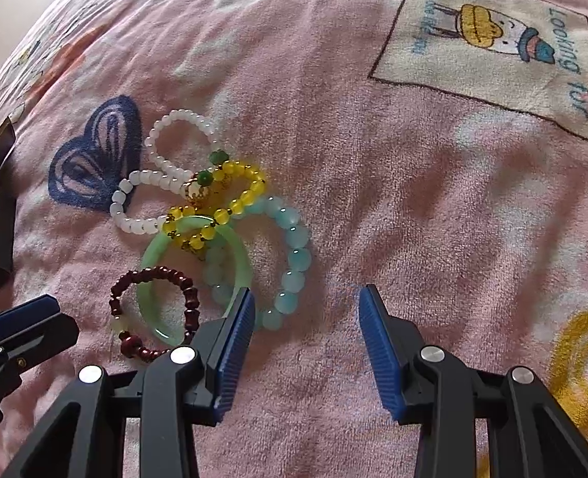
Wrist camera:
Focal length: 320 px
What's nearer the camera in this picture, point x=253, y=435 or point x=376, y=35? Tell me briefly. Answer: Point x=253, y=435 is in front.
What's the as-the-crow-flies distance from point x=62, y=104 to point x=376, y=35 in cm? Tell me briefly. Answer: Straight line: 33.4 cm.
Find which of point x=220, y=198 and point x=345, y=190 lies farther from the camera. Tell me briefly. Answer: Point x=220, y=198 is the more distant one.
